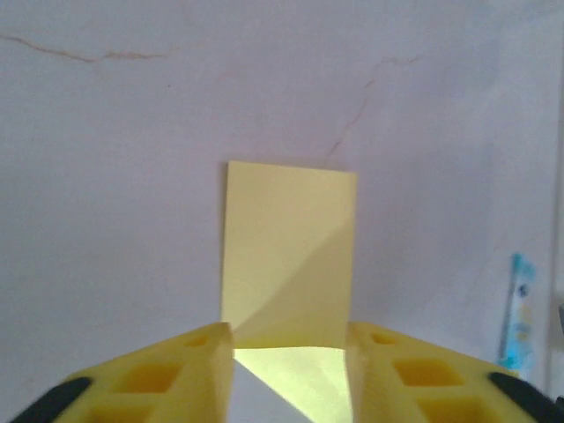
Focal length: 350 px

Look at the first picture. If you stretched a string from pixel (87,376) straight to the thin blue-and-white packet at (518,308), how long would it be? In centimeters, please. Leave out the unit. 50.6
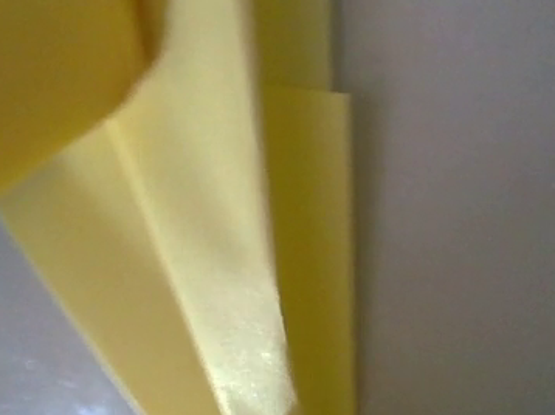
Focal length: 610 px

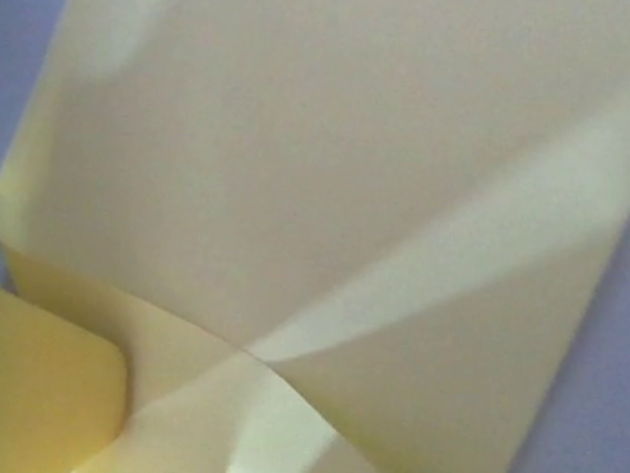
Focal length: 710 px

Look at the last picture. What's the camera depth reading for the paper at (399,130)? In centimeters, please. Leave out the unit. 10.3
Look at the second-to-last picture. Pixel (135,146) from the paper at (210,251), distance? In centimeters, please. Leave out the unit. 2.0
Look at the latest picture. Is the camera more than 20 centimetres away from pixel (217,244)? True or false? False.
